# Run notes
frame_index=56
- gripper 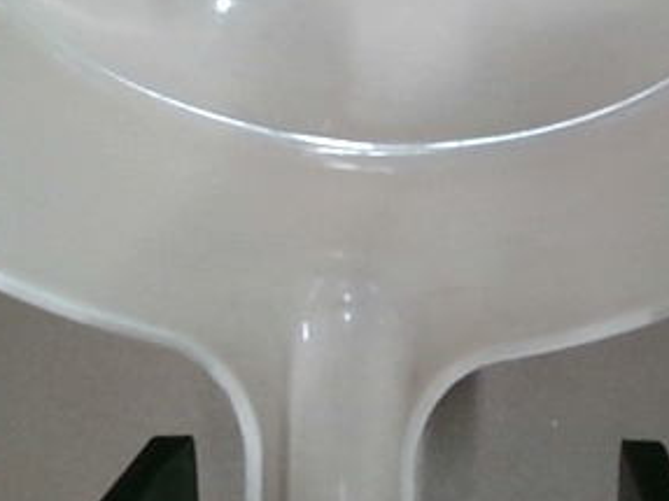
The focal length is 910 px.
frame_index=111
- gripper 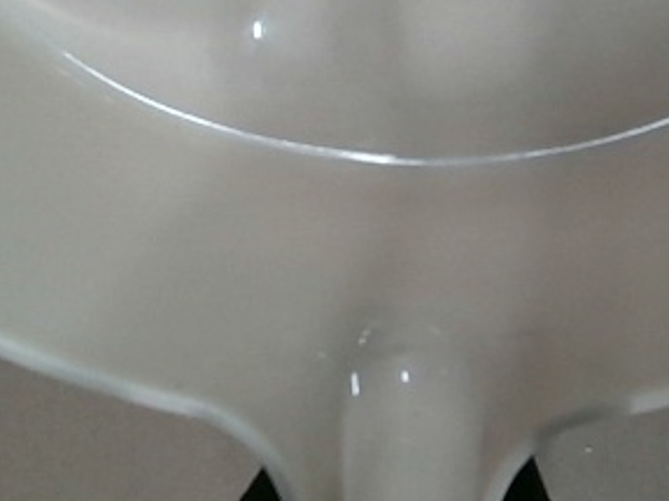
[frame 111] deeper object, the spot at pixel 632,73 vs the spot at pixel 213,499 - The spot at pixel 213,499
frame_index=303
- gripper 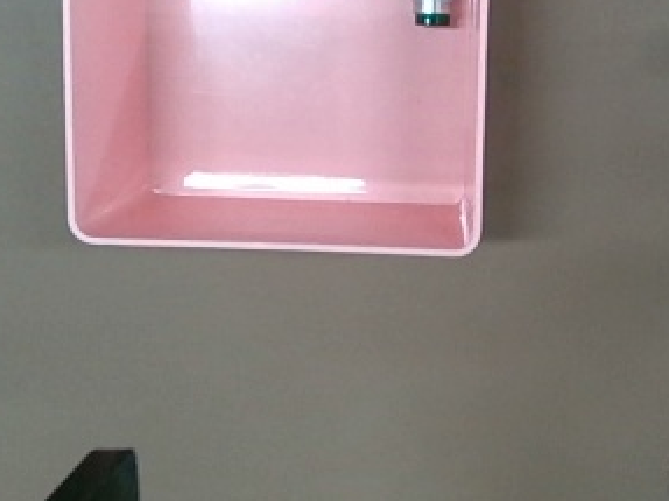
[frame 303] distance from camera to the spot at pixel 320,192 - 0.624 m
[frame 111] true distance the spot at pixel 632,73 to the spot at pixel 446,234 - 0.048 m
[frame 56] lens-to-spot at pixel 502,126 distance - 0.193 m
